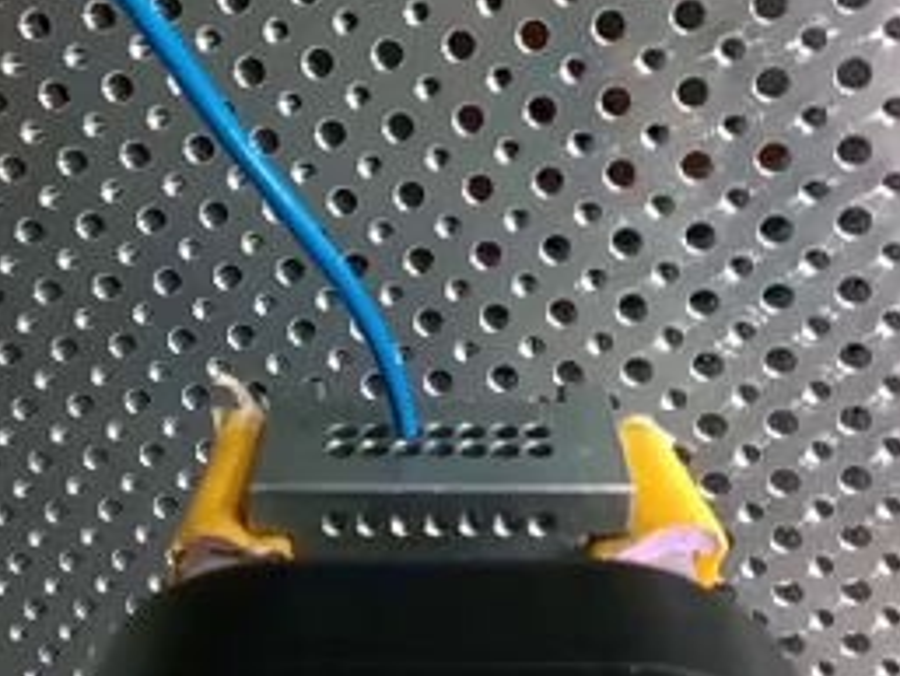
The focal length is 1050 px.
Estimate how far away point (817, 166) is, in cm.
28.4
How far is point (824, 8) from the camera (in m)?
0.269
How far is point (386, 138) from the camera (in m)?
0.299
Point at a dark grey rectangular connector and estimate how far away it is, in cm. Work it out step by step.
Pixel: (509, 485)
Endpoints: (257, 472), (628, 472)
Span in the image = 628 - 257 = 371 px
Physical span ≈ 4.1 cm
Depth = focal length × physical span / span in the image = 1050 × 4.1 / 371 = 11.6 cm
